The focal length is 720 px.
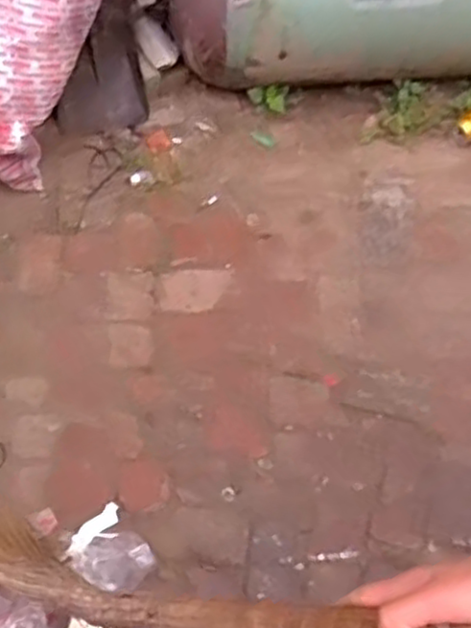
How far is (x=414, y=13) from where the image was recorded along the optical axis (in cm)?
174.3

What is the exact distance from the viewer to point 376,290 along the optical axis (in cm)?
172.9

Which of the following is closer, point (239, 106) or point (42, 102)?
point (42, 102)

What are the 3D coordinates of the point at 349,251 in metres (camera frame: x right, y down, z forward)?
(0.254, -0.130, 1.774)

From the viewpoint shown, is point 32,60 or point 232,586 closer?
point 232,586

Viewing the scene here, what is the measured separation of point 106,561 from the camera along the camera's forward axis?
0.89m

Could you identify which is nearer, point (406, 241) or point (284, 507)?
point (284, 507)

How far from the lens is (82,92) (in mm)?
1830

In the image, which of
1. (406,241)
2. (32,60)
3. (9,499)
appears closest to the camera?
(9,499)

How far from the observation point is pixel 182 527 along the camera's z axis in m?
1.45

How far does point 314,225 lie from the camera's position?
181.6cm

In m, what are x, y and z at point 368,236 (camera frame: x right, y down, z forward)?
(0.298, -0.165, 1.794)

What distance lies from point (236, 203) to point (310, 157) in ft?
0.71

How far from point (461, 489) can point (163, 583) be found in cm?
66.3

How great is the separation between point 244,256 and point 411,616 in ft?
4.55

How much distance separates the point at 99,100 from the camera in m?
1.84

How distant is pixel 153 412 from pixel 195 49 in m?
0.84

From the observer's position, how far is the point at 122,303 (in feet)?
5.52

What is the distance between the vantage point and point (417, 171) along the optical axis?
1.86 metres

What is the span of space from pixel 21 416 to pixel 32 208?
1.698 ft

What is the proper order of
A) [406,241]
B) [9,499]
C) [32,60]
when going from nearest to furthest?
[9,499]
[32,60]
[406,241]

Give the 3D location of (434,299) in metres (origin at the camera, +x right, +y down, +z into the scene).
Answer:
(0.441, -0.019, 1.751)

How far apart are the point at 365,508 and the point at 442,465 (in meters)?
0.20
